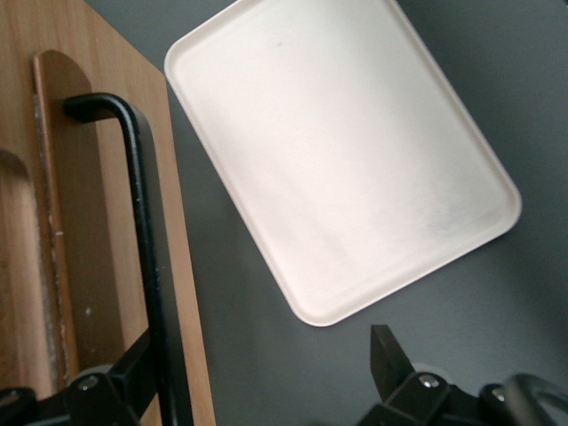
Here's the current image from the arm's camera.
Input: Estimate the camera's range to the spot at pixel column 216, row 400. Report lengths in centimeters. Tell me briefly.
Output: I'd estimate 40.5 centimetres.
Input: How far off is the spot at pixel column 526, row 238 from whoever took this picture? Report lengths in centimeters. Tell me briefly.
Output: Depth: 36.2 centimetres.
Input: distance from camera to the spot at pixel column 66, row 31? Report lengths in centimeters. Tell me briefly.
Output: Depth: 17.0 centimetres.
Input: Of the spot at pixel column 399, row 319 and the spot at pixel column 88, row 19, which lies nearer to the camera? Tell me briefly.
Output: The spot at pixel column 88, row 19 is the nearer one.
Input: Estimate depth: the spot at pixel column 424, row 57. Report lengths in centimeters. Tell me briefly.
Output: Somewhere near 38.0 centimetres.
